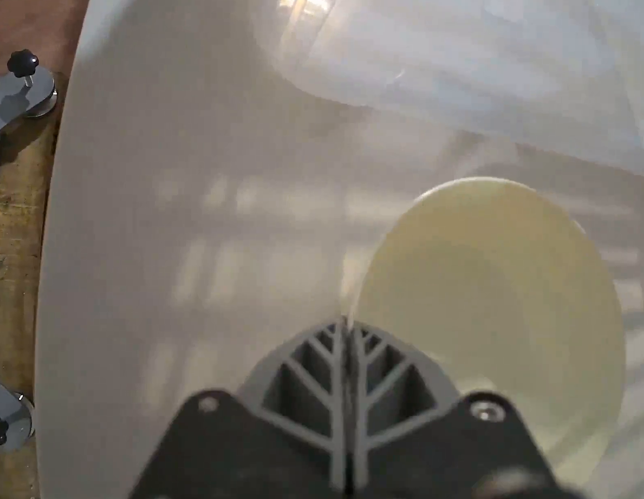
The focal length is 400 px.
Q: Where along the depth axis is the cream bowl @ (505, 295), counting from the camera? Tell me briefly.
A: Maybe 18.6 cm.
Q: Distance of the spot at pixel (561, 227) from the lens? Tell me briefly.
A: The spot at pixel (561, 227) sits about 17.3 cm away.
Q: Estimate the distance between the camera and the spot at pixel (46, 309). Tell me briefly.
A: Depth: 12.4 cm.
